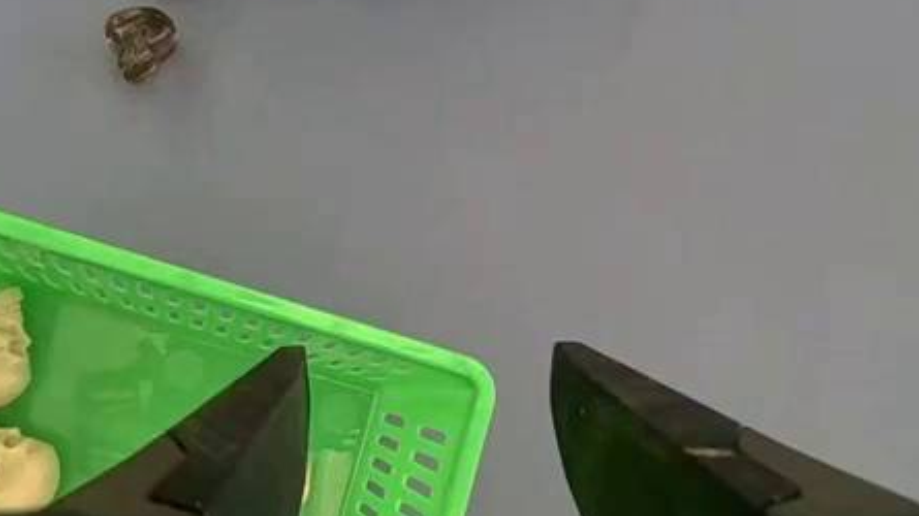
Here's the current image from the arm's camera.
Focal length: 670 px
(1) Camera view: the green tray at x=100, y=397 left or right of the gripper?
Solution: left
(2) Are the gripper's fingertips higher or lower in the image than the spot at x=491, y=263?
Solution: lower
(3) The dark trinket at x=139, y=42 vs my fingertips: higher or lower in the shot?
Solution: higher
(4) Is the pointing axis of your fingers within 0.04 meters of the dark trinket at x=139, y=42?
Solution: no
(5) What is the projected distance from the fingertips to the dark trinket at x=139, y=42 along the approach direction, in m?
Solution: about 0.118 meters
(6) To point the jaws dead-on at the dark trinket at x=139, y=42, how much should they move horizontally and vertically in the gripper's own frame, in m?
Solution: left by 0.079 meters and up by 0.049 meters
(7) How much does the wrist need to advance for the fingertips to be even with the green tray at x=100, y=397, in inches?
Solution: about 3.0 inches
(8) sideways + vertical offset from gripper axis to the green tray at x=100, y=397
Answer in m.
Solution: left by 0.089 meters and down by 0.050 meters
